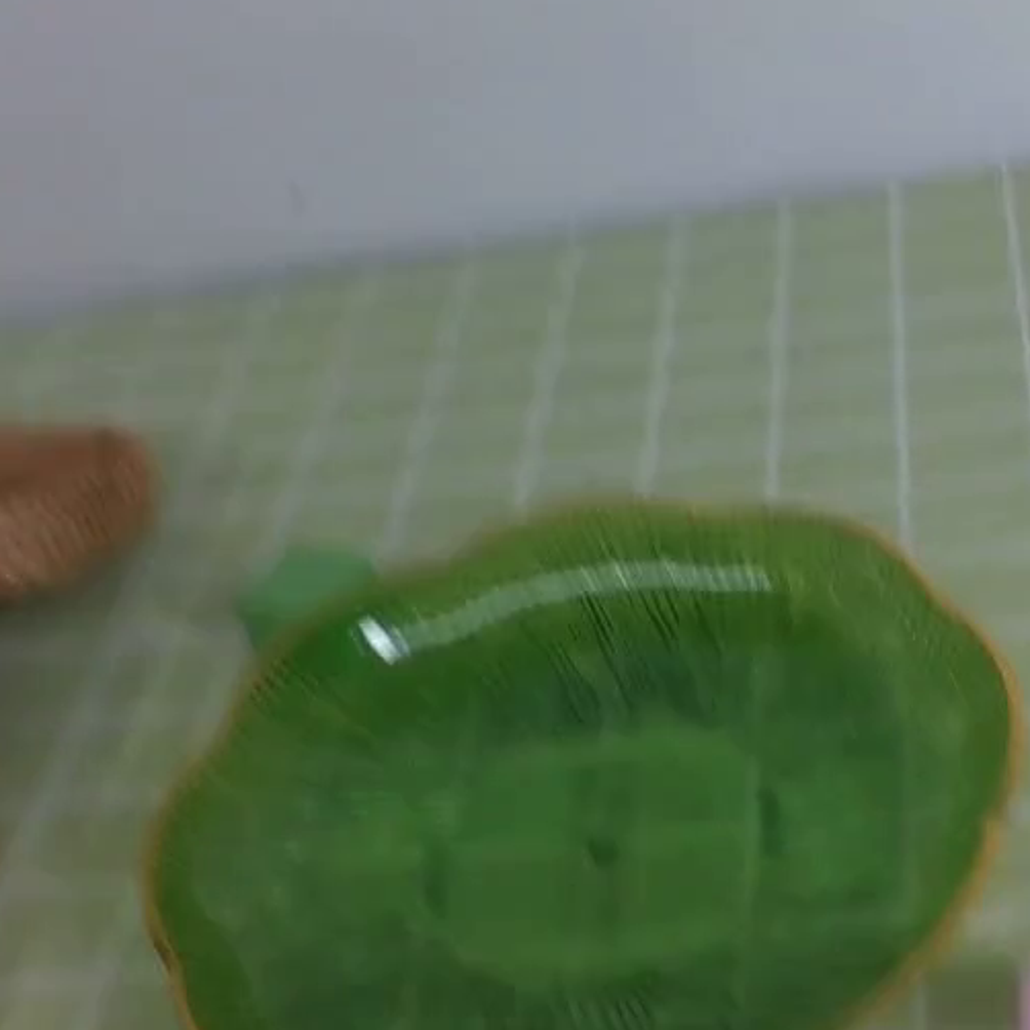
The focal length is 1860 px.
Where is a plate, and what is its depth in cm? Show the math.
Pixel: (583, 823)
Endpoints: (159, 821), (1004, 821)
Size in pixels = 1004 - 159 = 845 px
Physical size: about 24.7 cm
Depth = focal length * physical size / size in pixels = 1860 * 24.7 / 845 = 54.4 cm
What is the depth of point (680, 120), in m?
0.840
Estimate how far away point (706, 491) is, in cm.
69.6
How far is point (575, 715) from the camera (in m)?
0.611
